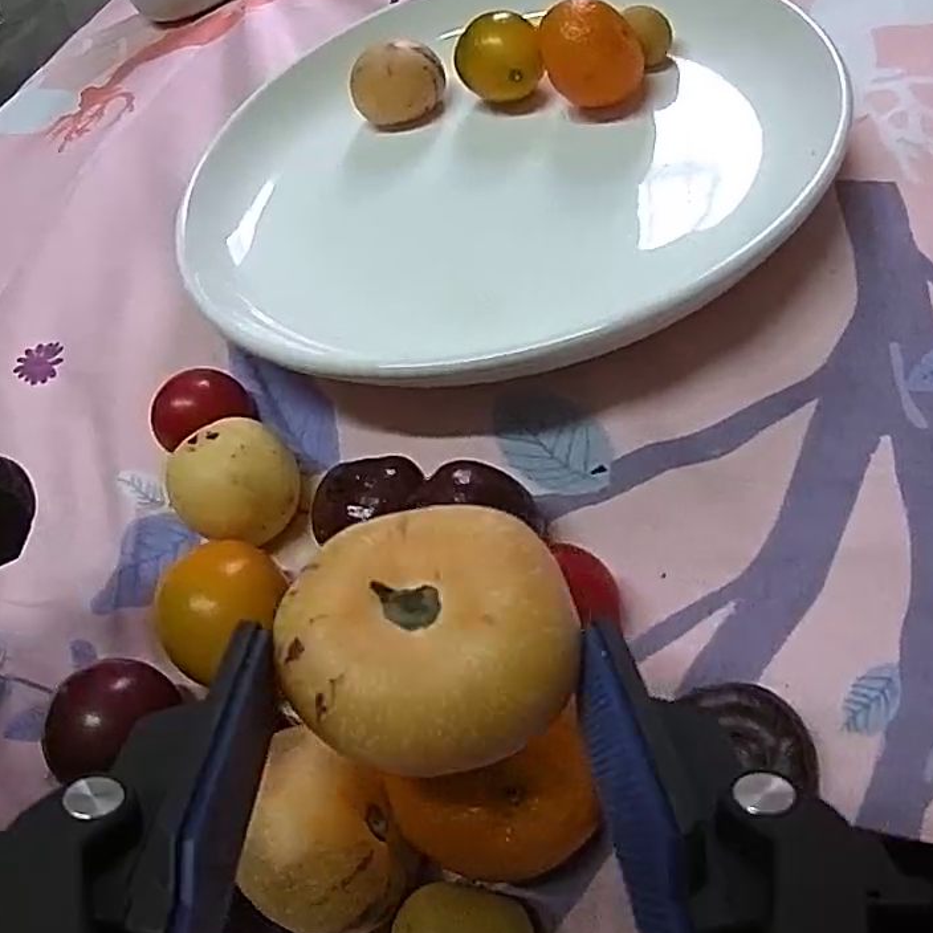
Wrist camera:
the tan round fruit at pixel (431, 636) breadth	4 cm
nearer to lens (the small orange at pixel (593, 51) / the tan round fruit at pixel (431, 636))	the tan round fruit
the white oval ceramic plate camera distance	28 cm
